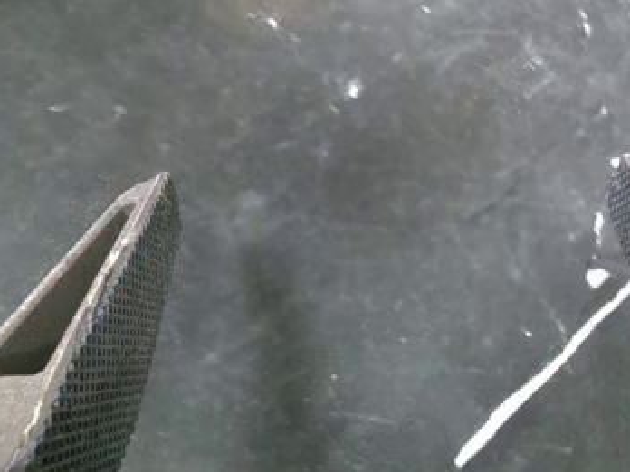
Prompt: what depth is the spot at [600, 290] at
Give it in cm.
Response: 20.0 centimeters

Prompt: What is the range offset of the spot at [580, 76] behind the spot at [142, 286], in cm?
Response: 10.4 centimeters

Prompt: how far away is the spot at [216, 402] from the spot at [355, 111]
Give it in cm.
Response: 10.2 centimeters

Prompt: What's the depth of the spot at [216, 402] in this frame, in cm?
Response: 17.4 centimeters

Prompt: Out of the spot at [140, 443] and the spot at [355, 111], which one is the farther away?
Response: the spot at [355, 111]

